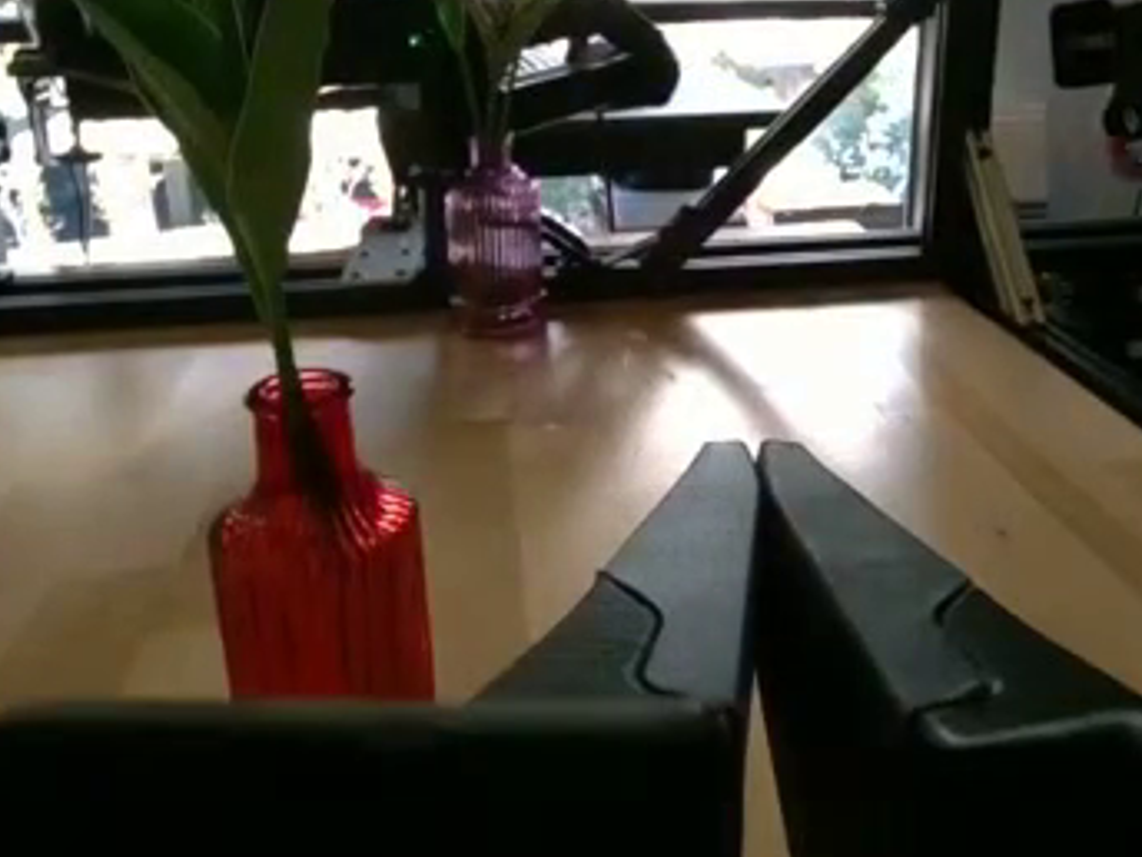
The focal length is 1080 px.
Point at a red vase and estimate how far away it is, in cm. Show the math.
Position in the image: (320, 559)
Edges: (214, 550), (418, 529)
Span in the image = √((418 − 214)² + (550 − 529)²) = 205 px
Real span ≈ 5.7 cm
Depth = focal length × real span / span in the image = 1080 × 5.7 / 205 = 30.0 cm
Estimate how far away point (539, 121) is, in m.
0.776
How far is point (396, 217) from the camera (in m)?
0.880
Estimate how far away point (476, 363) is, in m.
0.650
